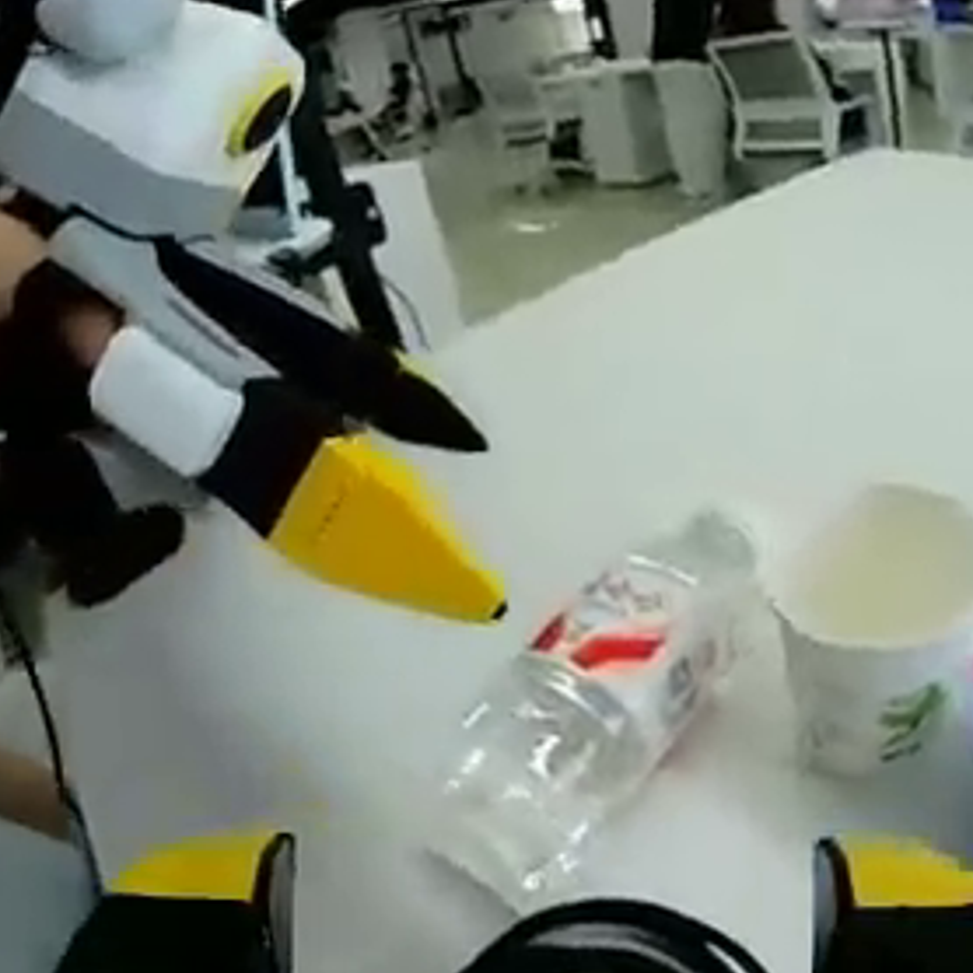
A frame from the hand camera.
Across, is the bottle bigger than 0.09 meters? Answer in JSON.
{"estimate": false}

Please tell me the depth of the bottle as seen from the camera. I need it in m. Answer in JSON.
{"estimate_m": 0.224}

